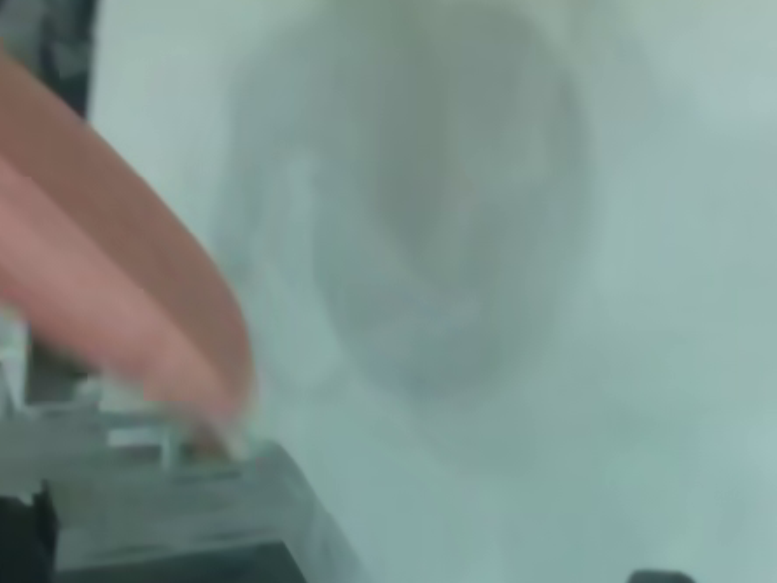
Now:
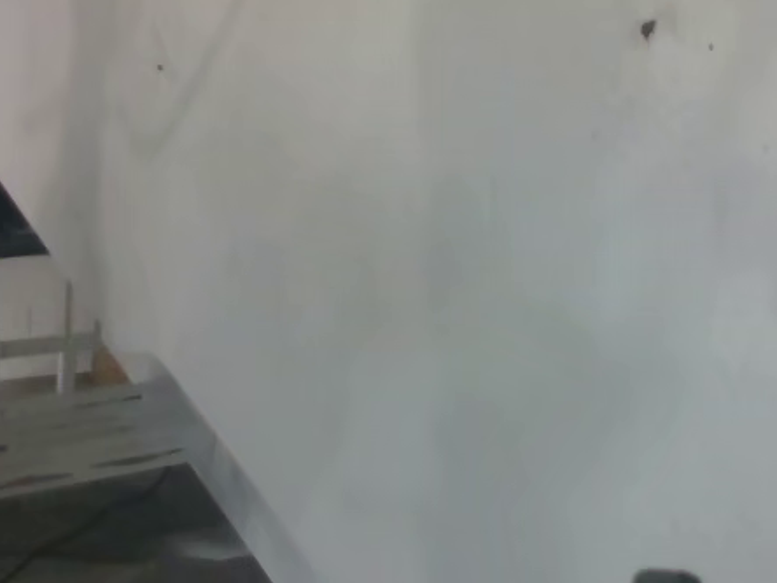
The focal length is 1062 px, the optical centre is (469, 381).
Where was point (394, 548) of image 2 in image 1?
out of view
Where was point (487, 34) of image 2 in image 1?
[637, 168]
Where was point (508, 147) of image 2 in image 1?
[653, 275]
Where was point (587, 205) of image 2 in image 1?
[731, 335]
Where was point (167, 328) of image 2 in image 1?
[296, 417]
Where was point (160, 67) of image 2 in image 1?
[310, 175]
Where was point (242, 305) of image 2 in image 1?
[373, 401]
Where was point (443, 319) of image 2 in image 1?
[577, 431]
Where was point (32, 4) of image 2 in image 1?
[189, 109]
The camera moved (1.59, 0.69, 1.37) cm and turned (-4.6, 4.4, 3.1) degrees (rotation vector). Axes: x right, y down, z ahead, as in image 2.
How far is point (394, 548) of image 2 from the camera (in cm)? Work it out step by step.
Match in image 1: out of view, so can't triangulate
Depth by eye ≈ 36.3 cm
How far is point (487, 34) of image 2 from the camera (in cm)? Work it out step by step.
Match in image 1: (637, 168)
Lens distortion: small
Without the rotation = (637, 168) rotated by (4.6, -4.4, -3.1) degrees = (543, 73)
Disparity in x = 543 − 487 = 56 px
Pixels from centre = 543 − 469 = 74 px
Depth = (focal length × move right − pixels from centre × move ahead) / disparity = (1062 × 1.59 − 74 × 1.37) / 56 = (1688.58 − 101.38) / 56 = 1587.2 / 56 = 28.3 cm
